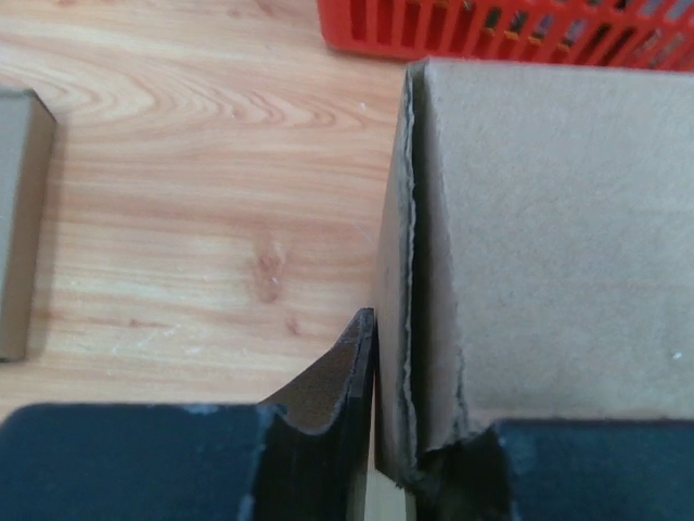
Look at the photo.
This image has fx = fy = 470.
<question>I want to know how far the spot at pixel (651, 300) is from the camera.
a) 7.6 cm
b) 4.7 cm
c) 12.1 cm
d) 2.9 cm</question>
<answer>a</answer>
<question>The spot at pixel (63, 327) vs the spot at pixel (321, 40), which is nearer the lens?
a) the spot at pixel (63, 327)
b) the spot at pixel (321, 40)</question>
<answer>a</answer>
<question>The spot at pixel (63, 327) is how far from the spot at pixel (321, 40)?
a) 10.5 cm
b) 21.7 cm</question>
<answer>b</answer>
<question>Depth reading at the spot at pixel (93, 110)?
a) 58.2 cm
b) 27.4 cm
c) 39.9 cm
d) 18.8 cm</question>
<answer>b</answer>
<question>If I'm looking through this camera, how far away is the spot at pixel (190, 227)?
a) 25.4 cm
b) 47.6 cm
c) 13.5 cm</question>
<answer>a</answer>
<question>Depth estimate for the spot at pixel (214, 84), please.
a) 13.2 cm
b) 28.4 cm</question>
<answer>b</answer>
